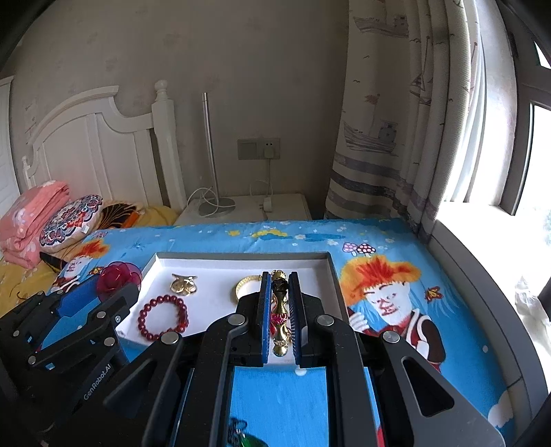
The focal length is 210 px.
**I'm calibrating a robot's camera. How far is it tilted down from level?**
About 32 degrees

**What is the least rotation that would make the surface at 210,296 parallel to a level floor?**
About 1 degree

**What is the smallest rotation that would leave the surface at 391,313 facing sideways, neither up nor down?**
About 90 degrees

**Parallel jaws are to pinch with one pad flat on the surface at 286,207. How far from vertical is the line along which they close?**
About 1 degree

